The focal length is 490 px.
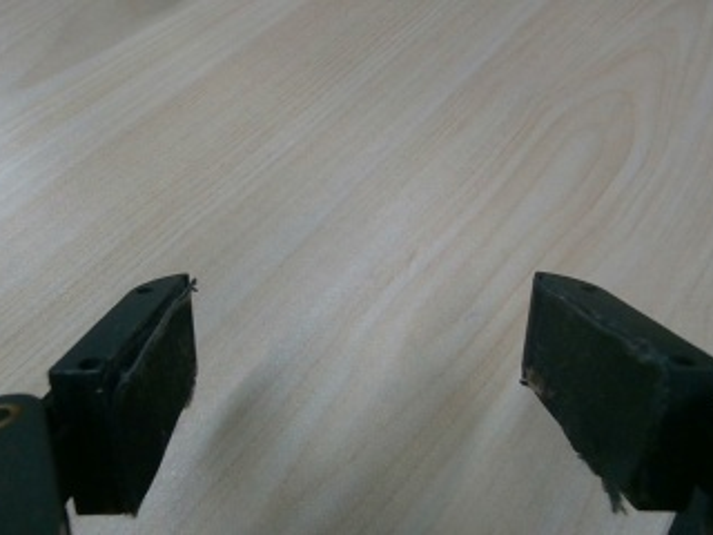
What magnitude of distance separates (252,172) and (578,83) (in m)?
0.124

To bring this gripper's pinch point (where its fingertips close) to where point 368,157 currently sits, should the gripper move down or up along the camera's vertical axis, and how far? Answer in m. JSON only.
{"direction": "up", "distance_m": 0.044}

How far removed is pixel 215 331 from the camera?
0.129m

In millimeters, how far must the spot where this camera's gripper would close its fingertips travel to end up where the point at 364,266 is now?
28

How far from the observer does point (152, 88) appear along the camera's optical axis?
7.06 inches

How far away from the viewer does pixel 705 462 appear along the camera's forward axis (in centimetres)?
6.6

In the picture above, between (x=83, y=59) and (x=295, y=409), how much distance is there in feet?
0.551

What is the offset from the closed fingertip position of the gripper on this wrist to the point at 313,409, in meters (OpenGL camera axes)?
(-0.013, -0.028, -0.006)

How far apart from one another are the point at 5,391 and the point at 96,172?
75 mm

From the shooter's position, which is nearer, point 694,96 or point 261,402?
point 261,402

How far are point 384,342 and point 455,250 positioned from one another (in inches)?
1.43

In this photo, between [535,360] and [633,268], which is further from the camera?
[633,268]

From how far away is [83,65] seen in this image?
0.610 ft

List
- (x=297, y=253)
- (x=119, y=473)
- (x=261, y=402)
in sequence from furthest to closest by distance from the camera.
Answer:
(x=297, y=253) > (x=261, y=402) > (x=119, y=473)

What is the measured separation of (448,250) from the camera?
145 millimetres

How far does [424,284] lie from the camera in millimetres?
139

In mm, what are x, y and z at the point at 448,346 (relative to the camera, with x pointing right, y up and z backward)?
(24, -21, -129)

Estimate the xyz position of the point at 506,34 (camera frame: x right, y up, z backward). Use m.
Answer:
(0.060, 0.093, -0.198)

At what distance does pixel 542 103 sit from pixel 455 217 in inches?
2.45

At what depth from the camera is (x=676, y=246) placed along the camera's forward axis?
147mm

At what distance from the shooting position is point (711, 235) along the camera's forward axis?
15.0 cm

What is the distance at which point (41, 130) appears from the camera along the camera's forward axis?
0.548 ft

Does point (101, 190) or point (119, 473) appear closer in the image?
point (119, 473)

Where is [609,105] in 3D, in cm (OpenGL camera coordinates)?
(8.9, 5.7, -17.7)

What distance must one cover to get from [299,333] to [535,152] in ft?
0.328

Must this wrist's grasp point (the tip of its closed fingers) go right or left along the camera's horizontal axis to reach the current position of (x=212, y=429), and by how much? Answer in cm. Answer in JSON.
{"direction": "left", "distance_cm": 3.7}

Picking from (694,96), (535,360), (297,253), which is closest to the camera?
(535,360)
